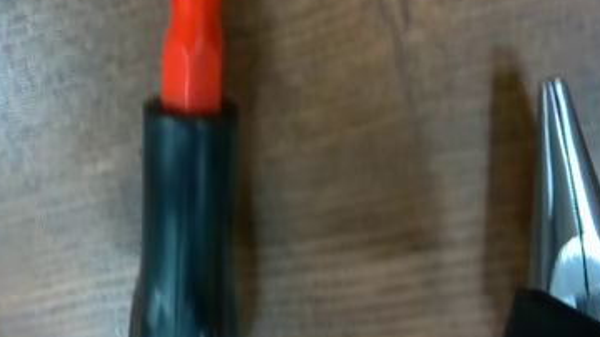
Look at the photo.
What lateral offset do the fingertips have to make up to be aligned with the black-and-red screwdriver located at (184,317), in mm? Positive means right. -11
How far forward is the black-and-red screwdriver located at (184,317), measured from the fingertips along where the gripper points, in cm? 0.5
